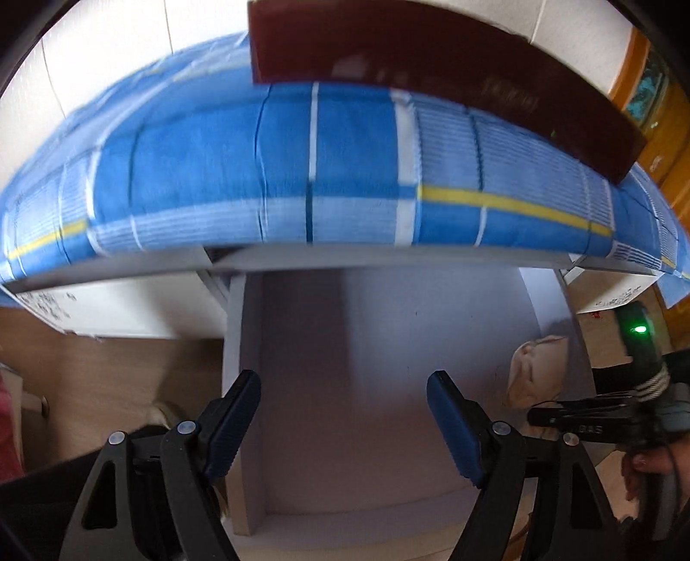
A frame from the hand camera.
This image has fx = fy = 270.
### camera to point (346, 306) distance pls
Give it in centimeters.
33.5

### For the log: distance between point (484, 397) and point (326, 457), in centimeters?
20.6

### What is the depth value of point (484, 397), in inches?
11.4

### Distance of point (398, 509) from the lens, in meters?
0.220

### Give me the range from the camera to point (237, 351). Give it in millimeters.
217

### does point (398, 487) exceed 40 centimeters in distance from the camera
No.

